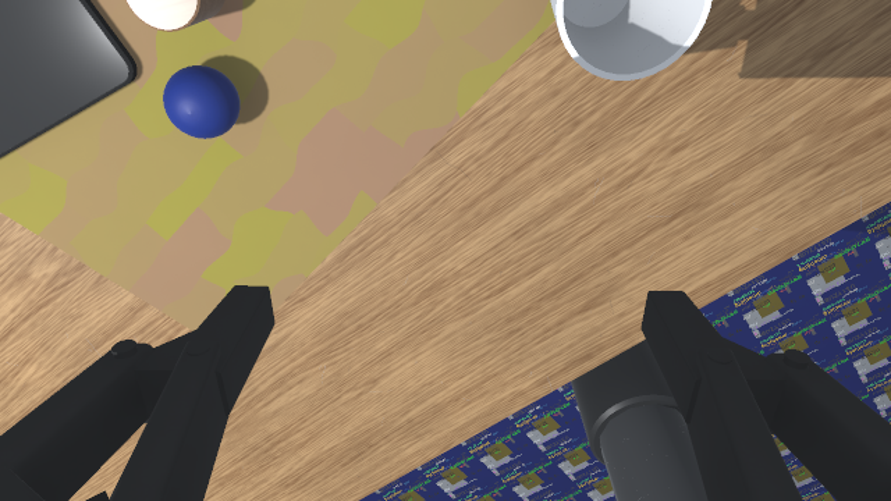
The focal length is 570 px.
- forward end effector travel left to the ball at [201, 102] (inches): 7.5
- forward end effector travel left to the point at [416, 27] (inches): 9.2
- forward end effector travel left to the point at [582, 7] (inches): 9.2
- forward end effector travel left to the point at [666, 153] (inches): 9.5
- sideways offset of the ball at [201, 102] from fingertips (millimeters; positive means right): -141
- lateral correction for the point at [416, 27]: left
